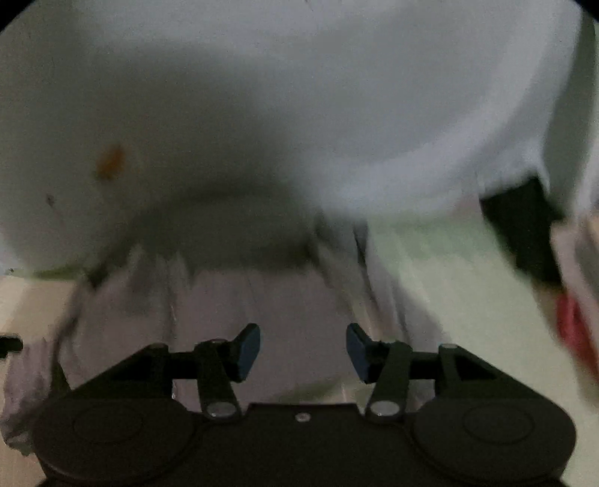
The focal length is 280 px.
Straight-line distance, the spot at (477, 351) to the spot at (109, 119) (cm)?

43 cm

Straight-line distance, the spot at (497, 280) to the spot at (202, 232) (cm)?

39 cm

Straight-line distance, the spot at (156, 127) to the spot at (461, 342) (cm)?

37 cm

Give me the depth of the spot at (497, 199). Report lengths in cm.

38 cm

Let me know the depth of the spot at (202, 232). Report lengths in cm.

30 cm

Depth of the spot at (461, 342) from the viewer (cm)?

27 cm

